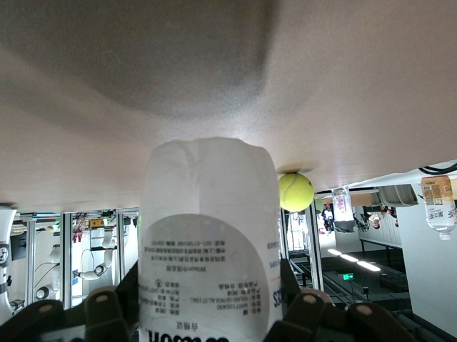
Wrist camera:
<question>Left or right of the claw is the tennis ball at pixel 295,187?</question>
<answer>For the tennis ball at pixel 295,187, it's right.</answer>
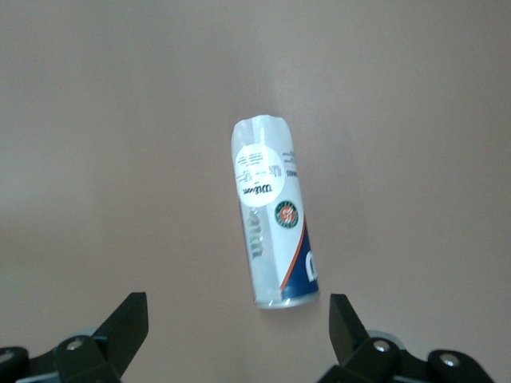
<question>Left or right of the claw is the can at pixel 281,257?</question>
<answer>For the can at pixel 281,257, it's right.</answer>
